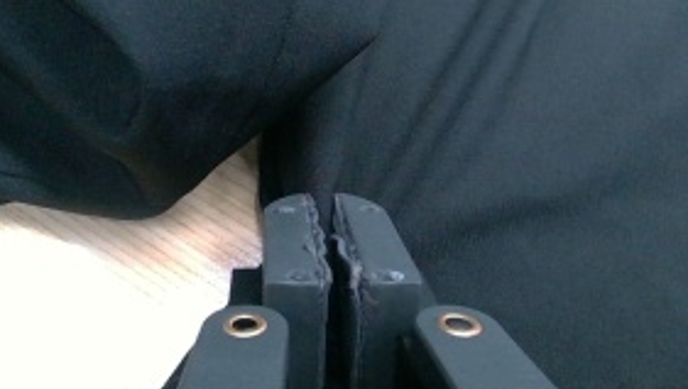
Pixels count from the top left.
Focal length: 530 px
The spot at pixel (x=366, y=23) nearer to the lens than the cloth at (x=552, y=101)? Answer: Yes
